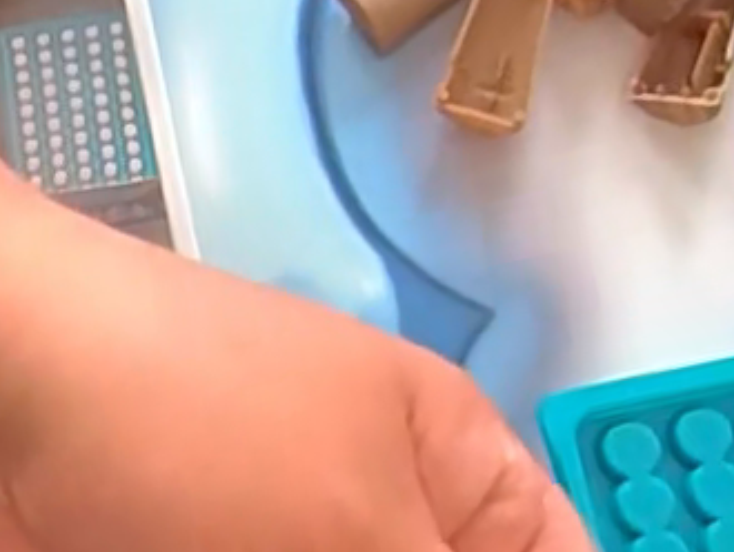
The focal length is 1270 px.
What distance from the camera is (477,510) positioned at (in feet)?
0.673

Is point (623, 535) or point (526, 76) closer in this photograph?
point (623, 535)

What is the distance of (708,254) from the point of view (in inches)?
11.99

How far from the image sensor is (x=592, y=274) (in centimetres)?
30.1

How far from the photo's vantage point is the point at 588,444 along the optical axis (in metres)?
0.276

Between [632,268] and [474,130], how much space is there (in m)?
0.049

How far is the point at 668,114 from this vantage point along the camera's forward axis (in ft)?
0.995

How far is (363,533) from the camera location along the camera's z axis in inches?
7.09

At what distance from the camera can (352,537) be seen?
17.9 cm

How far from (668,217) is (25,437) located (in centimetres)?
18.0

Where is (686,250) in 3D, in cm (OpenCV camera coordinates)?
(7.5, -0.6, 30.4)

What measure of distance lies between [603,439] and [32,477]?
0.451 feet

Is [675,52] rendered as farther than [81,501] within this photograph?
Yes

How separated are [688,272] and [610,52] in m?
0.056

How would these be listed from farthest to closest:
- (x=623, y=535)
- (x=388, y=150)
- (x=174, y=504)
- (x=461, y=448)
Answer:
(x=388, y=150) → (x=623, y=535) → (x=461, y=448) → (x=174, y=504)

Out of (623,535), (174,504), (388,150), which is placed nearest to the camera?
(174,504)

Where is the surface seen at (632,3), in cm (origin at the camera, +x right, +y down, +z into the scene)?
(6.3, -6.5, 30.5)

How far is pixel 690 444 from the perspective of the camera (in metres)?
0.277

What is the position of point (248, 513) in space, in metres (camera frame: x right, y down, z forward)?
(-0.016, 0.032, 0.174)

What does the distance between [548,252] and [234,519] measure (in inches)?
5.74

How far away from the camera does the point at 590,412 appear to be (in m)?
0.276

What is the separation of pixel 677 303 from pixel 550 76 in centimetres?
6.1

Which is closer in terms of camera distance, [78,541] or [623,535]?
[78,541]
